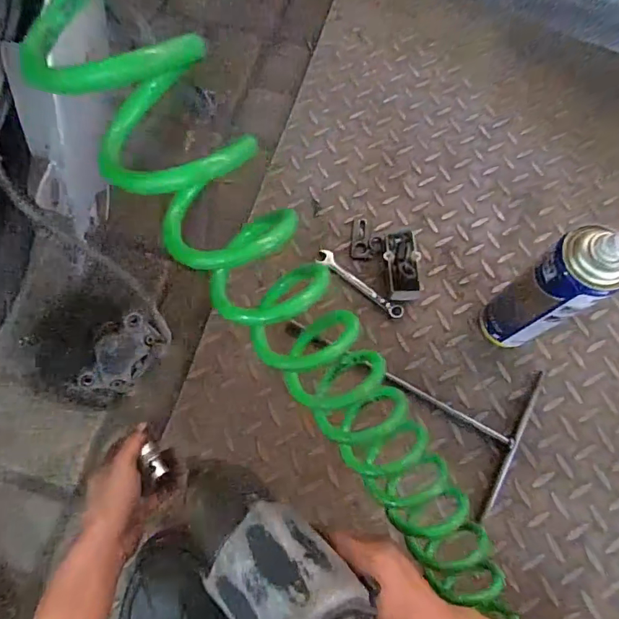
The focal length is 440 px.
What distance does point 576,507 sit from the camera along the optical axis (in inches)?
19.83

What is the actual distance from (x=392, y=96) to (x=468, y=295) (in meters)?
0.34

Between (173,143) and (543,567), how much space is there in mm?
726

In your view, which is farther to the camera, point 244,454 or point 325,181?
point 325,181

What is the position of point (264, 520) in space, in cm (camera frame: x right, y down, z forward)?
(-3.0, 13.7, 28.9)

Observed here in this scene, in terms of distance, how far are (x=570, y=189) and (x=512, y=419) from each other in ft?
1.15

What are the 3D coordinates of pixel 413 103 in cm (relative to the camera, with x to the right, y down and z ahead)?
(16.1, -31.8, 68.4)

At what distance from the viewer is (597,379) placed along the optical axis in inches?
21.33

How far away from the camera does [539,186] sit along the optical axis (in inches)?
24.83

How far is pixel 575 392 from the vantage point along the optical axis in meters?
0.54

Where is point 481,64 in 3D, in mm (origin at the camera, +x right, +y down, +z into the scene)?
(280, -398, 720)

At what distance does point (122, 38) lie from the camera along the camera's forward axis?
0.49m

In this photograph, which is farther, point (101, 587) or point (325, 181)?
point (325, 181)

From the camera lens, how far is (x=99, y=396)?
22.37 inches

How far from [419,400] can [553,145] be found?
436mm

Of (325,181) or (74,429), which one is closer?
(74,429)

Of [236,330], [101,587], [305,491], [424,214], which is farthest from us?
[424,214]

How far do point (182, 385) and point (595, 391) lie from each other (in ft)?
1.65

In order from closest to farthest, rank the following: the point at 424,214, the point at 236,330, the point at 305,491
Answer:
the point at 305,491, the point at 236,330, the point at 424,214

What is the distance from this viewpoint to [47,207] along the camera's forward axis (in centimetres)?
40.9

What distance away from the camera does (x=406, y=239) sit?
60.0 centimetres

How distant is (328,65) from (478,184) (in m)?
0.31

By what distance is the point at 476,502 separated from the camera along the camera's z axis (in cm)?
50.4
